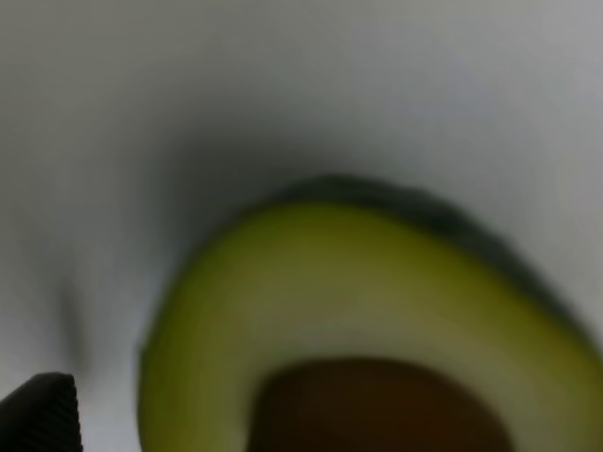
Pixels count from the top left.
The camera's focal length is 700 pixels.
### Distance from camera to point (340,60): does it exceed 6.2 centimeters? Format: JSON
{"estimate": true}

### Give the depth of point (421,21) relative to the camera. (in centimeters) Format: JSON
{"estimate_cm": 10.1}

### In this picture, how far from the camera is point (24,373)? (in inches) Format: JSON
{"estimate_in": 5.3}

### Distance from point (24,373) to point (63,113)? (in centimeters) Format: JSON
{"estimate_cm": 5.6}

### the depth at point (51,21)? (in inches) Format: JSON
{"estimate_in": 4.0}

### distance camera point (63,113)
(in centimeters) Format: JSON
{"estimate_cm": 10.9}

